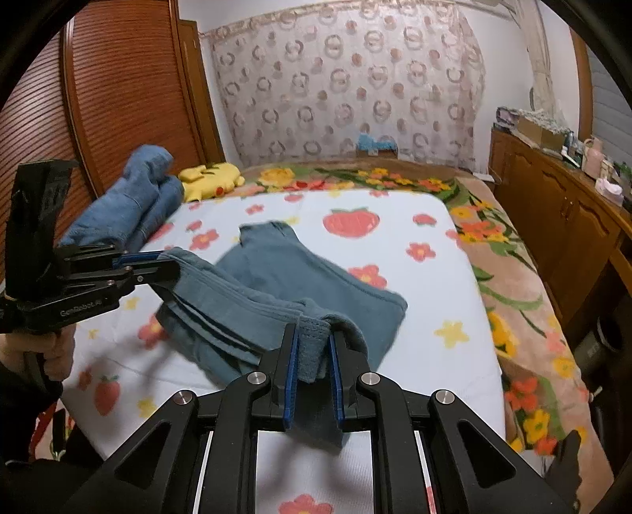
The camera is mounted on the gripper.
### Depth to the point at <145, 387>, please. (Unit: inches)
Around 7.2 inches.

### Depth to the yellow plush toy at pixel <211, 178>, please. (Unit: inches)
Around 42.3 inches.

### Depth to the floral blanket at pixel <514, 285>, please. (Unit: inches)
Around 19.9 inches.

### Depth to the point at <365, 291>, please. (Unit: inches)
Around 9.0 inches.

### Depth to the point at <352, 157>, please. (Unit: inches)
Around 75.2 inches.

